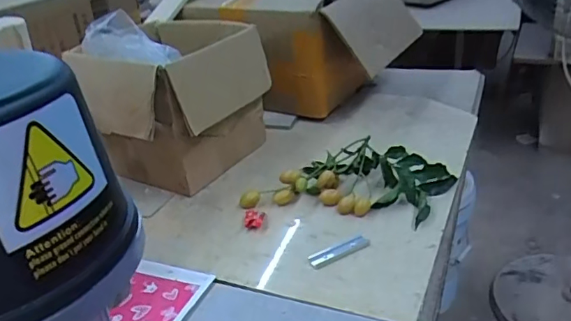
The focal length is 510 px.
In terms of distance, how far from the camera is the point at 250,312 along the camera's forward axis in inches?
21.65

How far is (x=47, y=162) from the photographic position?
144 millimetres

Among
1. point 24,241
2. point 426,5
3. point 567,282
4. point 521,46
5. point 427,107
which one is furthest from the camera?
point 521,46

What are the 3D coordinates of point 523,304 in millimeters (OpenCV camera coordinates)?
(634, 383, 1370)

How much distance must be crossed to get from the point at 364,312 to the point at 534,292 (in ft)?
3.555

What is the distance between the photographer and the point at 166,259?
64.0cm

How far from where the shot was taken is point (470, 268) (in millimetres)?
1454

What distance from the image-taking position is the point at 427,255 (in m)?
0.606

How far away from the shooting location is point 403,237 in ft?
2.089

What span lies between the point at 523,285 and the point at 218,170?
1052 mm

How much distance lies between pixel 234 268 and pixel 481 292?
1.089m

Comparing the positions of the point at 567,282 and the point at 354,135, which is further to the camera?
the point at 567,282

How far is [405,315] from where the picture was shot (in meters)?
0.529

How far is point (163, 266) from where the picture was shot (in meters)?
0.628

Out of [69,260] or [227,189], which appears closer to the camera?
[69,260]

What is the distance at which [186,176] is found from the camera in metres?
0.745

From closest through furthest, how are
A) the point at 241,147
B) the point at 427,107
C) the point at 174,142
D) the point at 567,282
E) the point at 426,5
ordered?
the point at 174,142, the point at 241,147, the point at 427,107, the point at 567,282, the point at 426,5

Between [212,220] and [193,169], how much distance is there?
8.5cm

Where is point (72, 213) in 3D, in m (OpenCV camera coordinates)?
(-0.063, 0.016, 0.152)

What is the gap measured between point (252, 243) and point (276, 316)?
0.127 m

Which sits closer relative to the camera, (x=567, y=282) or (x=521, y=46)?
(x=567, y=282)

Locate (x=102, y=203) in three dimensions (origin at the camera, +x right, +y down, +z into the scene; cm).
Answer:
(-5.8, 1.4, 16.4)

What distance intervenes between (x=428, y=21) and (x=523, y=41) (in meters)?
0.652
